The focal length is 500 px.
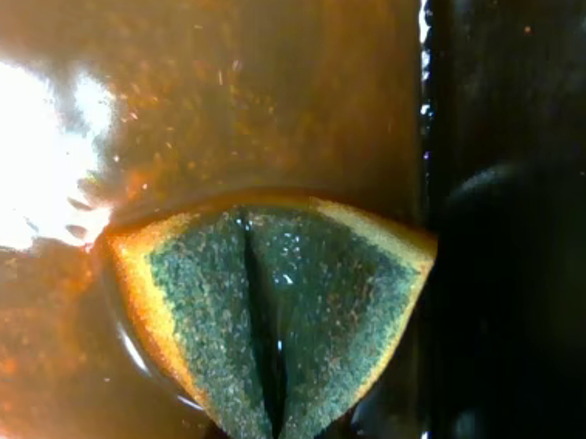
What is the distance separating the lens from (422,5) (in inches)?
3.55

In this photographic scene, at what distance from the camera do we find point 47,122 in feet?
0.28

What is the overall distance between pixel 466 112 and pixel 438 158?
11 mm

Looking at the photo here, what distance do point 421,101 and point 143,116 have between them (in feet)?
0.16

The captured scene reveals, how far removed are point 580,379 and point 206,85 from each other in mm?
73

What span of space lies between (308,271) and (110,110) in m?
0.04

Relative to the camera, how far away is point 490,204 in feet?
0.26

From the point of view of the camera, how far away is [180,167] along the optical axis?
0.09 metres

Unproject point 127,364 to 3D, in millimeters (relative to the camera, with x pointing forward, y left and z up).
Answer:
(91, 31, -27)

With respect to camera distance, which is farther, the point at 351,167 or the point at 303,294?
the point at 351,167

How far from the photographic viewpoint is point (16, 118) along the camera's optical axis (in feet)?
0.28

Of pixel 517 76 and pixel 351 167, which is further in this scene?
pixel 351 167

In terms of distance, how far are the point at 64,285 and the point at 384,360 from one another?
57 millimetres

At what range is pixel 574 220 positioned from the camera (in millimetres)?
65

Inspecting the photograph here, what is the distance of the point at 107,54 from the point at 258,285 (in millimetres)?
47

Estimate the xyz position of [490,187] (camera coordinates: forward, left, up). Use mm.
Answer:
(80, -31, 5)

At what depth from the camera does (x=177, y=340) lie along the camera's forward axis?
2.85 inches

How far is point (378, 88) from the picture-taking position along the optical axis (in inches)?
3.66

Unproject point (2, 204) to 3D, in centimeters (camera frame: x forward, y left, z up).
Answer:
(8.5, 5.0, 0.3)

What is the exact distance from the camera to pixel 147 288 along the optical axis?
73 mm
